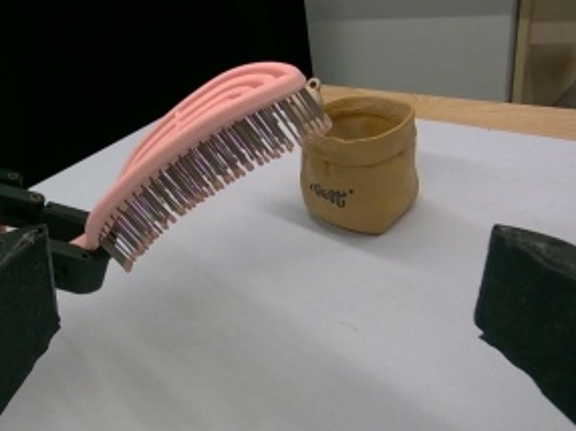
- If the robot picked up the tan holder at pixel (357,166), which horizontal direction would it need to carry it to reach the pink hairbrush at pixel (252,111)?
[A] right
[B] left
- [B]
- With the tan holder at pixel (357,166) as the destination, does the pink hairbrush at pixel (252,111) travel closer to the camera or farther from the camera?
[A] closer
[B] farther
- [B]
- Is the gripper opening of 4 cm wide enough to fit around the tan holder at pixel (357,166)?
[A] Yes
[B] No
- [B]
